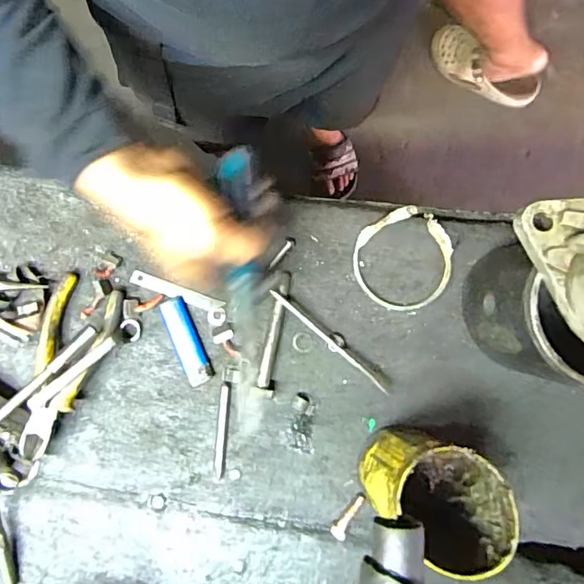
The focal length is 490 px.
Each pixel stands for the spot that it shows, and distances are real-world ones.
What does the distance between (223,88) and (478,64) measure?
861mm

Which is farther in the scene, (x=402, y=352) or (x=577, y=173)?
(x=577, y=173)

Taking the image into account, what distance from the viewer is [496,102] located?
122.7 cm

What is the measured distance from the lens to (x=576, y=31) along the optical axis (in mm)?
1230

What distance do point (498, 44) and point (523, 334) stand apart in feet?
2.911

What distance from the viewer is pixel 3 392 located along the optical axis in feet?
1.398

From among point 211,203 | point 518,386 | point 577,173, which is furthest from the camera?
point 577,173

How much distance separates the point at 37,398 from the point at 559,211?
42.5cm

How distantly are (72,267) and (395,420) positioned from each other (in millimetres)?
326

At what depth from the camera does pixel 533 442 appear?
476mm

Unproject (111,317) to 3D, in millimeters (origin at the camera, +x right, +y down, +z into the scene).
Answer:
(-166, 21, 435)

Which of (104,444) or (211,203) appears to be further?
(104,444)

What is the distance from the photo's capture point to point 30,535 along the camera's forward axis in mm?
428

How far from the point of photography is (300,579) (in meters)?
0.448

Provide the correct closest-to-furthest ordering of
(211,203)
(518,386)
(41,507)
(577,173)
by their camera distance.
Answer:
(211,203)
(41,507)
(518,386)
(577,173)

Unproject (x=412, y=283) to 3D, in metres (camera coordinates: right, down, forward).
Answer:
(0.105, -0.013, 0.475)

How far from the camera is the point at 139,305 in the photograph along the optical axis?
1.478ft

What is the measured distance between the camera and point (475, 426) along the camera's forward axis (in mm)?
476

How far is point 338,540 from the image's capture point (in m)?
0.451

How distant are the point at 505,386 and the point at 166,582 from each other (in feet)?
1.088

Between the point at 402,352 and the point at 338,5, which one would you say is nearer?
the point at 338,5

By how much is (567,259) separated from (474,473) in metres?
0.170

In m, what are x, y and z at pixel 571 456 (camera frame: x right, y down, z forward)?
(0.226, 0.128, 0.477)
